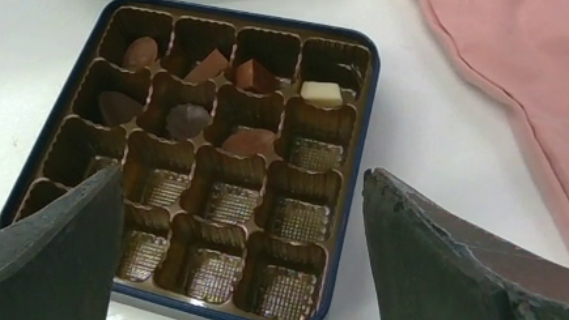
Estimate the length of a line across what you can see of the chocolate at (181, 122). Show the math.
Physical size ≈ 2.8 cm
Opposite edges: (166, 122), (209, 122)
Apparent size = 209 - 166 = 43 px
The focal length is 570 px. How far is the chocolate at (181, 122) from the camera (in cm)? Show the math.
Depth = focal length · physical size / apparent size = 570 · 2.8 / 43 = 37.1 cm
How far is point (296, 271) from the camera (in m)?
0.33
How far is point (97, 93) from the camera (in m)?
0.37
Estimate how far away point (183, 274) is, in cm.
33.1
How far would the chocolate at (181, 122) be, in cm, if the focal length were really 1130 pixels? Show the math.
Depth = focal length · physical size / apparent size = 1130 · 2.8 / 43 = 73.6 cm
